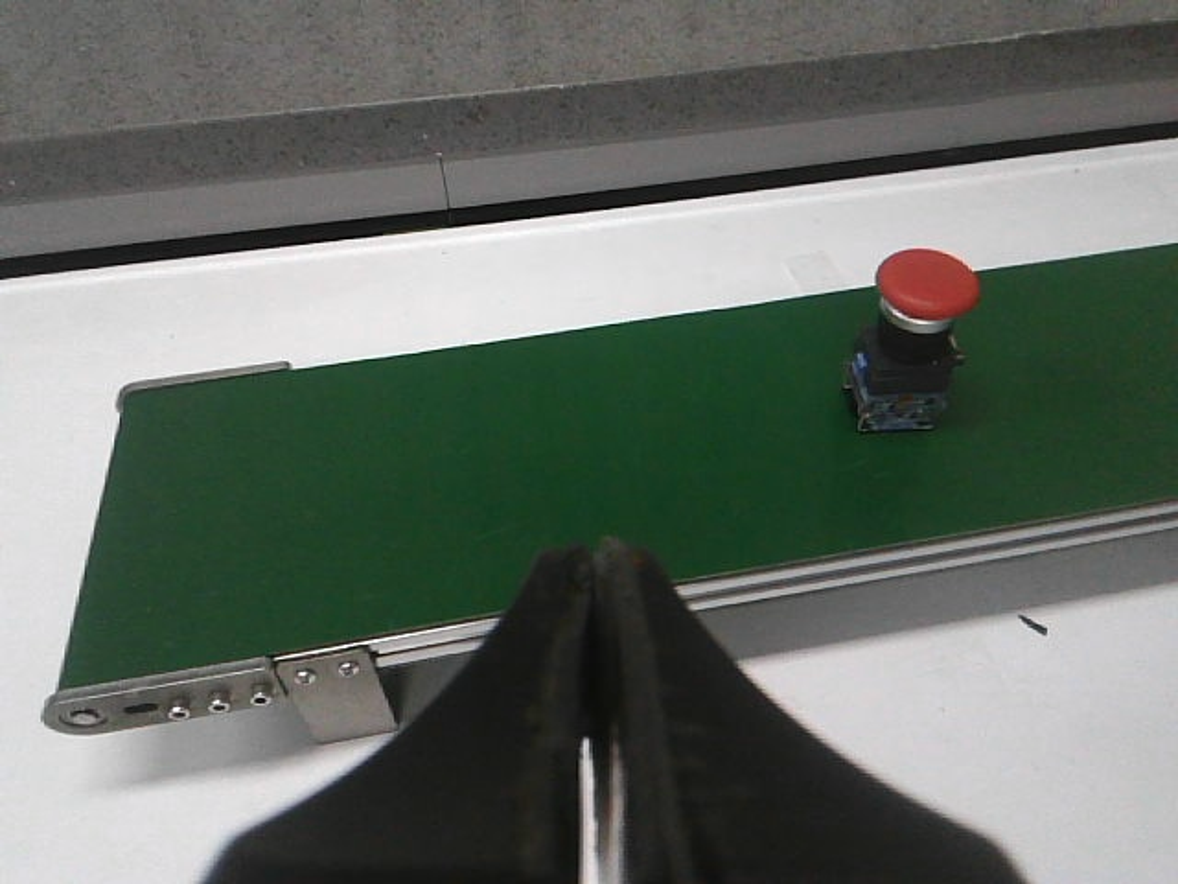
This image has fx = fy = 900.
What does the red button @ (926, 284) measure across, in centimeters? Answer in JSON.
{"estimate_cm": 3.6}
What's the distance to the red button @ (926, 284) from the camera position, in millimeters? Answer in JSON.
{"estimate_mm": 340}
